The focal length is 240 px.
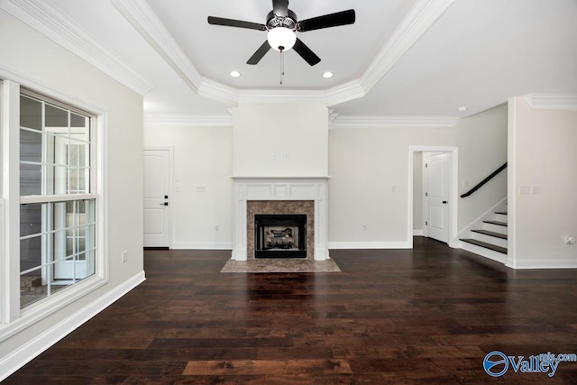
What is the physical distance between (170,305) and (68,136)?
1.95 metres

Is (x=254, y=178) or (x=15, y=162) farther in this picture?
(x=254, y=178)

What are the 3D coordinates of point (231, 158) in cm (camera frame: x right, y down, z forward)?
(-114, -68, 480)

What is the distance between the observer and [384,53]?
2.77m

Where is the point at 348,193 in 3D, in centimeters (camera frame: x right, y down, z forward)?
(121, 2, 488)

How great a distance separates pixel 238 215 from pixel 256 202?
0.37 meters

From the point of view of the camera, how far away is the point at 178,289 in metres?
2.94

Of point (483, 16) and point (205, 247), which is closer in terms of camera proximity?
point (483, 16)

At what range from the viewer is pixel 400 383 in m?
1.54

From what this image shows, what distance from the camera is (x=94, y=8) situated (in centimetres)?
186

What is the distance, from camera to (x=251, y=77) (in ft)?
11.3

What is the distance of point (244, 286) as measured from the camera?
3039 mm

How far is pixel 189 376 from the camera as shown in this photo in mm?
1603

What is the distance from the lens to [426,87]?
3.37m

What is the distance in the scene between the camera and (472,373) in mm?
1630

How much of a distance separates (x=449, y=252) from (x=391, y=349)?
348 cm

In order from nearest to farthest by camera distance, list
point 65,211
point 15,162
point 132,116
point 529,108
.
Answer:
point 15,162 → point 65,211 → point 132,116 → point 529,108

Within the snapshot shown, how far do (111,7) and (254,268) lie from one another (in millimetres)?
3280

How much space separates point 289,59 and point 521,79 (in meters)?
3.02

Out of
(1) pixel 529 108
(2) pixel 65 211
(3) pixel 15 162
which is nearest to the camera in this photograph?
(3) pixel 15 162

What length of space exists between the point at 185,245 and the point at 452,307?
440 cm

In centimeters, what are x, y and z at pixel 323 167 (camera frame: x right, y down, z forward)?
(59, -43, 410)
